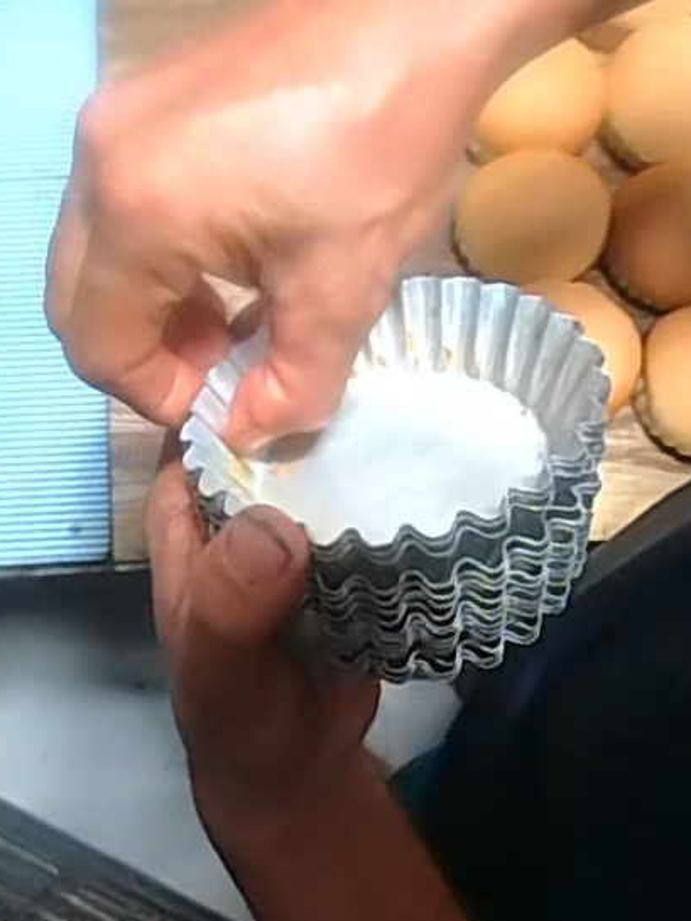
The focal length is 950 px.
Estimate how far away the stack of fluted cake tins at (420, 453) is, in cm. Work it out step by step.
Edges: (180, 456), (603, 456)
Actual span ≈ 11.5 cm
Apparent span = 603 - 180 = 423 px
Distance = focal length · actual span / apparent span = 950 · 11.5 / 423 = 25.8 cm
